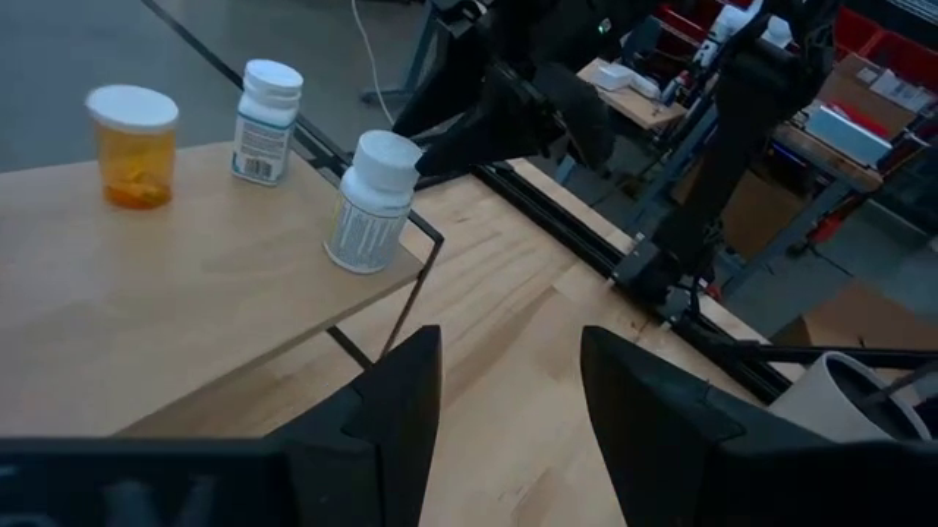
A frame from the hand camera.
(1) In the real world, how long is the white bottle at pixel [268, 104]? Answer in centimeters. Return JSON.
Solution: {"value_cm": 9.0}
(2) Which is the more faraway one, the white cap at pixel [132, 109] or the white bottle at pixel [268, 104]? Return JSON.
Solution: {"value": "white bottle"}
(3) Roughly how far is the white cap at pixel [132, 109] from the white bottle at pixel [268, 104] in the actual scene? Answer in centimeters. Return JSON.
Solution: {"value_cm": 8.5}
